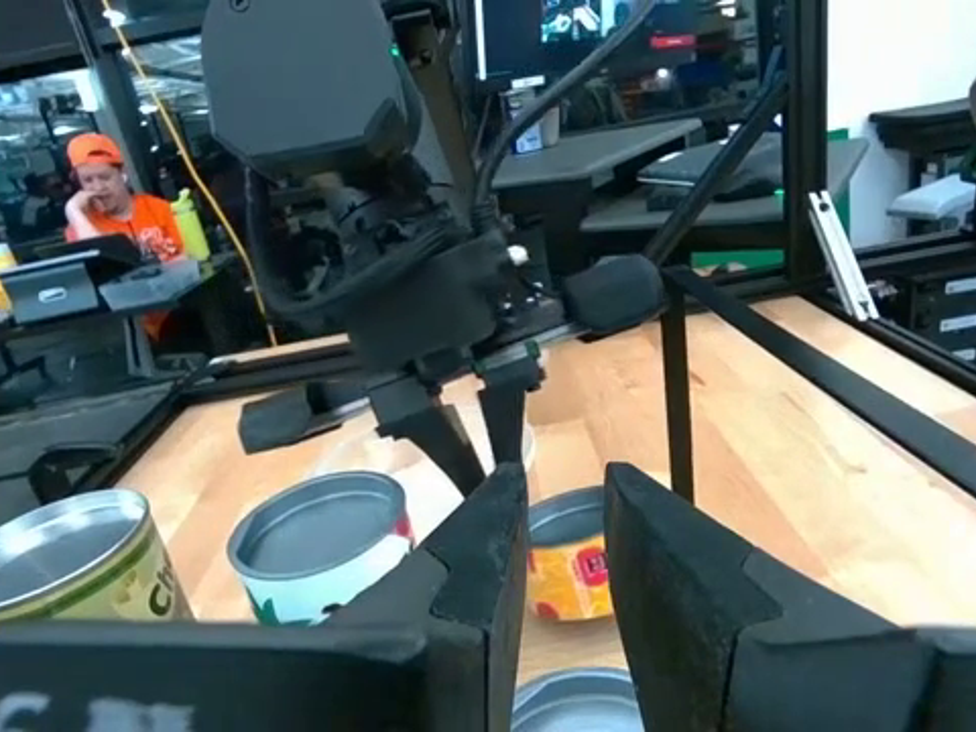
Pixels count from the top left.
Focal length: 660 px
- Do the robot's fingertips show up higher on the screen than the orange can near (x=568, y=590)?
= yes
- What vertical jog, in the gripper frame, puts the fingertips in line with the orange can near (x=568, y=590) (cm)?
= 13.5 down
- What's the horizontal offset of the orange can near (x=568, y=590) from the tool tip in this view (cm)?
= 2.0 right
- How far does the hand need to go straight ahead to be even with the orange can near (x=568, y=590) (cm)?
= 14.4
